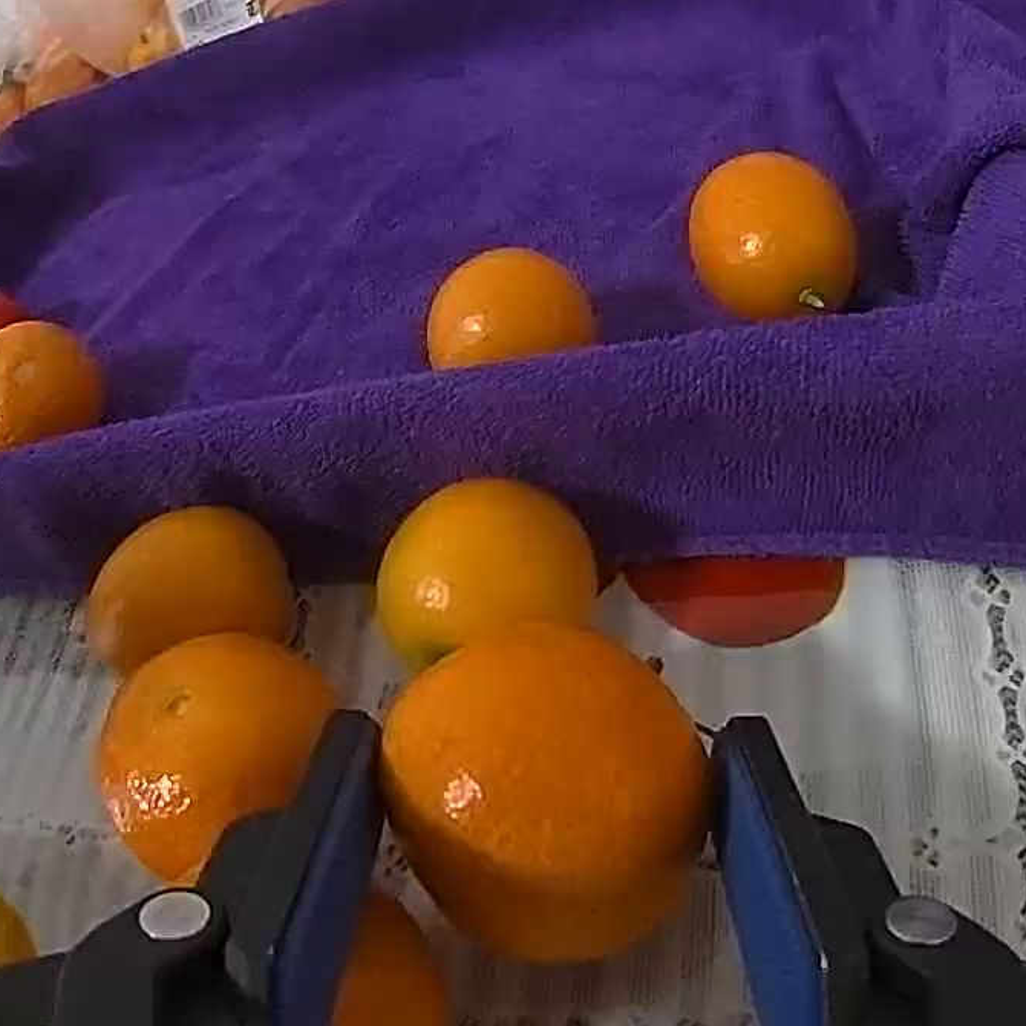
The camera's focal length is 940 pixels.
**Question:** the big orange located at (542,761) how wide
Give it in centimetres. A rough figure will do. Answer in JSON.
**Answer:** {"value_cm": 4}

